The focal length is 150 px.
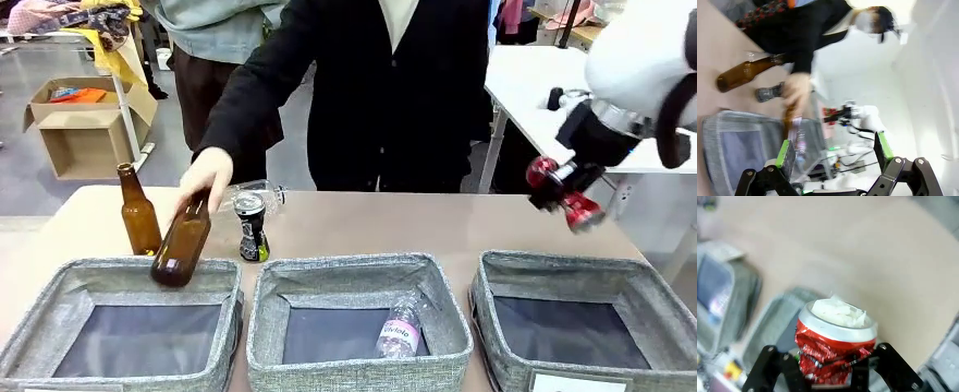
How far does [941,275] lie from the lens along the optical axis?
268mm

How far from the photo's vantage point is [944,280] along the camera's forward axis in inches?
10.54

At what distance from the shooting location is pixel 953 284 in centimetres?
26.5

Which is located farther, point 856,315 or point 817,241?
point 817,241

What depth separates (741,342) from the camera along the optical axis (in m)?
0.36

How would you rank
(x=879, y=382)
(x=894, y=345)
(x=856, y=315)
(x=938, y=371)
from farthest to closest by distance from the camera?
(x=938, y=371), (x=894, y=345), (x=879, y=382), (x=856, y=315)

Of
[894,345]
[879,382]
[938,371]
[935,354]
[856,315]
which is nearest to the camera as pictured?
[856,315]

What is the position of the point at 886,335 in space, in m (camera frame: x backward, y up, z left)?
(-0.305, -0.086, -0.130)

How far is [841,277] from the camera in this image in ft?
0.99

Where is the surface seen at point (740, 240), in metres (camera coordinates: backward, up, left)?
(-0.318, 0.145, 0.227)

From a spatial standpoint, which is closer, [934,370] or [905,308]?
[905,308]

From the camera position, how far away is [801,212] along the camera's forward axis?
0.29 meters

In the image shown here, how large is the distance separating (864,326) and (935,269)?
0.28 meters

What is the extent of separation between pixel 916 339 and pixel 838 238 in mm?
288

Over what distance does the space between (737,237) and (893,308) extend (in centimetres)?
41.9

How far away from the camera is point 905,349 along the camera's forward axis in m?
0.30

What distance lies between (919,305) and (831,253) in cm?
22.3

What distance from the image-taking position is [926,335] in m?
0.29

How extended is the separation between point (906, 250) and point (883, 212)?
0.310ft

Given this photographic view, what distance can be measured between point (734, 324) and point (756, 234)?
216mm

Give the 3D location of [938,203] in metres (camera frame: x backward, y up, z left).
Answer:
(-0.241, 0.235, -0.277)

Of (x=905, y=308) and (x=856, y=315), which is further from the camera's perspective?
(x=905, y=308)

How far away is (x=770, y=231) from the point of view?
1.002 feet
